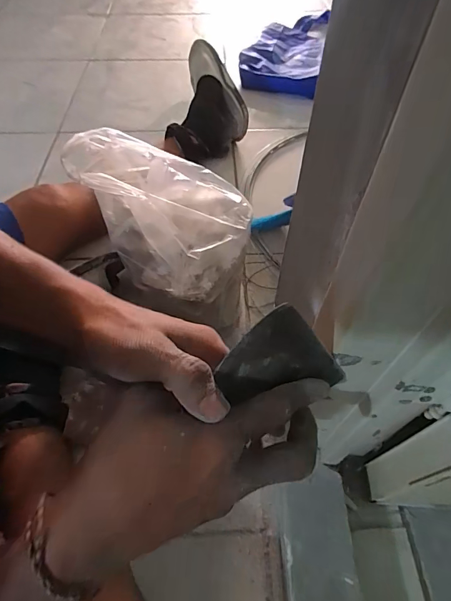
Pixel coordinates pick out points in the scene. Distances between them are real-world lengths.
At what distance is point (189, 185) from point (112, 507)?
388 mm

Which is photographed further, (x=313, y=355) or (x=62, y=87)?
(x=62, y=87)

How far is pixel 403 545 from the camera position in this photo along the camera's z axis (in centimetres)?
40.1

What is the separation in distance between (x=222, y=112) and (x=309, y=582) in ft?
2.61

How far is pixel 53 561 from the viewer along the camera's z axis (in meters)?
0.16

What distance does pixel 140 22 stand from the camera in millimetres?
1268

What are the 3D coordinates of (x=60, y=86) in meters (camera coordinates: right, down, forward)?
(-0.470, -0.611, 1.057)

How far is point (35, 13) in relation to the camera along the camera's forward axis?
1.44 metres

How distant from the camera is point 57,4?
142.8 centimetres

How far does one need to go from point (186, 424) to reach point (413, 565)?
0.37m

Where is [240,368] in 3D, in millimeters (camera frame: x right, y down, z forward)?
(8, 36, 197)

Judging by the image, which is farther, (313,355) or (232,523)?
(232,523)

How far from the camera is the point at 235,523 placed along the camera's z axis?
40.2cm

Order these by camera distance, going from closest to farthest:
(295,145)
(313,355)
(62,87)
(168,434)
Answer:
1. (168,434)
2. (313,355)
3. (295,145)
4. (62,87)

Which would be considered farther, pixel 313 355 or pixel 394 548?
pixel 394 548

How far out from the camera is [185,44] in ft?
3.74

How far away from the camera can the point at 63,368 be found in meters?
0.47

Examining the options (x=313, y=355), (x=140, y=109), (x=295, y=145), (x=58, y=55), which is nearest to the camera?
(x=313, y=355)

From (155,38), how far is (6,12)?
68.5cm

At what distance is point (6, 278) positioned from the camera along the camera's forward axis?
0.25 m

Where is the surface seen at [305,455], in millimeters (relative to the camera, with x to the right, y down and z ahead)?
(43, 84, 201)

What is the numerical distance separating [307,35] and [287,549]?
1477mm

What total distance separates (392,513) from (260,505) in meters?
0.15
